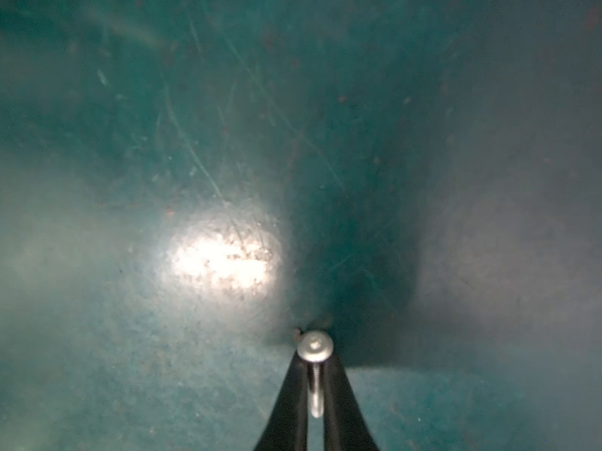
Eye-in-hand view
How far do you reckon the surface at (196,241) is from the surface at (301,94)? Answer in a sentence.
From the surface at (196,241) to the surface at (301,94) it is 5.5 cm.
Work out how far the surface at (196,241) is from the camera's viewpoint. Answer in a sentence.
Along the camera's viewing axis, the surface at (196,241) is 8.7 cm out.
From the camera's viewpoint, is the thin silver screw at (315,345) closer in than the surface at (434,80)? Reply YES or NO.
NO
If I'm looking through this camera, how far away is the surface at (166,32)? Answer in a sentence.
Looking through the camera, the surface at (166,32) is about 6.6 cm away.
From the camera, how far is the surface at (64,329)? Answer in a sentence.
The distance between the lens and the surface at (64,329) is 11.2 cm.
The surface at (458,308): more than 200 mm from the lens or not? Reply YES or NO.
NO
